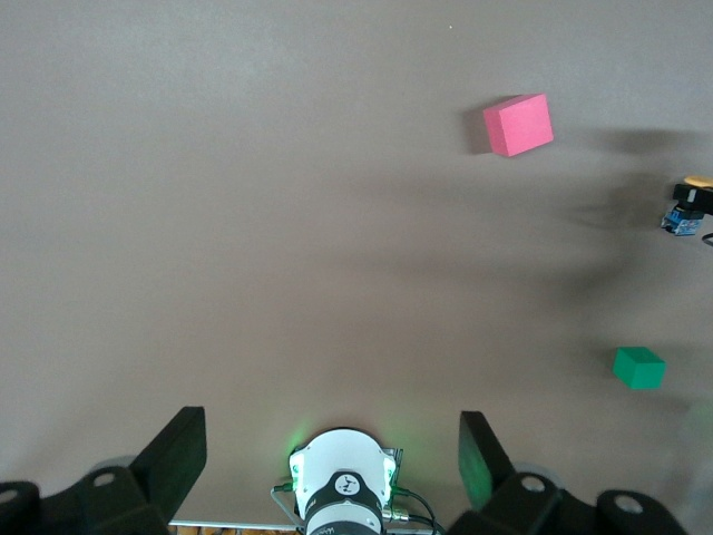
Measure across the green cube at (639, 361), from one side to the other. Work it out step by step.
Actual size ≈ 6.8 cm
Edge pixels: (639, 347), (639, 388)
Apparent size = 388 - 347 = 41 px
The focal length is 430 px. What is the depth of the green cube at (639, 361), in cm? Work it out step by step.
Depth = focal length × actual size / apparent size = 430 × 6.8 / 41 = 71.3 cm
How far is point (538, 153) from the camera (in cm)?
60.5
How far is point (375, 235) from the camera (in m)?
0.634
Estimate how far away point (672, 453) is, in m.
0.813
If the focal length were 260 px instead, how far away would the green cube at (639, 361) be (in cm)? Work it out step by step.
Depth = focal length × actual size / apparent size = 260 × 6.8 / 41 = 43.1 cm
